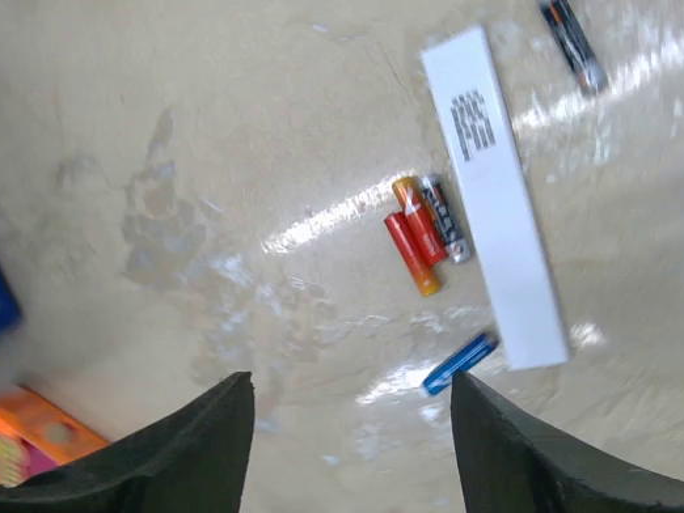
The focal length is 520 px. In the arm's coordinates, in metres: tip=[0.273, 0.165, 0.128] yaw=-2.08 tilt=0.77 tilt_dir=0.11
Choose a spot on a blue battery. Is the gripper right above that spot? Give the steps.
Blue battery: pixel (463, 360)
Going straight down, the gripper lands at: (474, 300)
Error right in the image: about -0.001 m
Error up in the image: about -0.028 m
Image right, in the arm's axes = (cos(yaw), sin(yaw)) = (cos(-2.08), sin(-2.08)) = (-0.487, -0.873)
Image up, in the arm's axes = (-sin(yaw), cos(yaw)) = (0.873, -0.487)
Move = error right * image right + error up * image up = -0.001 * (-0.487, -0.873) + (-0.028) * (0.873, -0.487) = (-0.024, 0.015) m
Target = tip + move = (0.273, 0.165) + (-0.024, 0.015) = (0.249, 0.180) m
Length of the move = sqrt((-0.024)^2 + 0.015^2) = 0.028 m
Lined up (within 0.02 m)? 0.028 >= 0.02, so no
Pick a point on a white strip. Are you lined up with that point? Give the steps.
White strip: pixel (459, 64)
Going straight down, the gripper lands at: (474, 300)
Error right in the image: about -0.010 m
Error up in the image: about 0.103 m
Image right, in the arm's axes = (cos(yaw), sin(yaw)) = (cos(-2.08), sin(-2.08)) = (-0.487, -0.873)
Image up, in the arm's axes = (-sin(yaw), cos(yaw)) = (0.873, -0.487)
Move = error right * image right + error up * image up = -0.010 * (-0.487, -0.873) + 0.103 * (0.873, -0.487) = (0.095, -0.041) m
Target = tip + move = (0.273, 0.165) + (0.095, -0.041) = (0.368, 0.124) m
Length of the move = sqrt(0.095^2 + (-0.041)^2) = 0.103 m
Lined up (within 0.02 m)? 0.103 >= 0.02, so no
